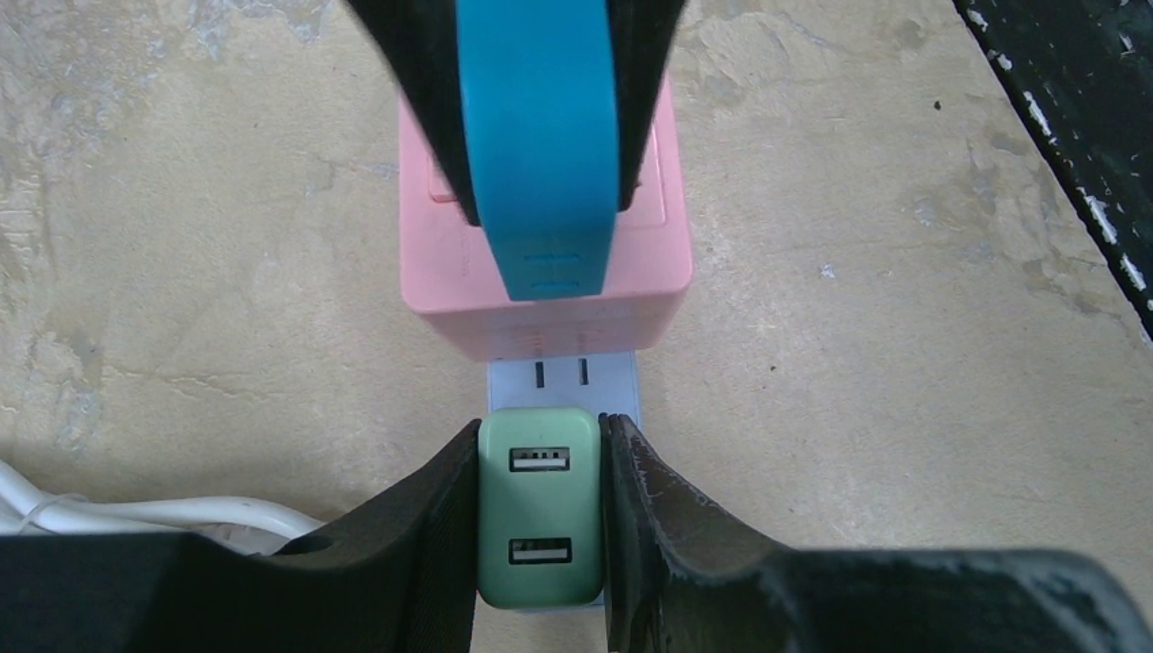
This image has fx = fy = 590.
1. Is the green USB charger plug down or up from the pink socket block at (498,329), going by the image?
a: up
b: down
b
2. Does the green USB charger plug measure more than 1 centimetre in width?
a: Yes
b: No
a
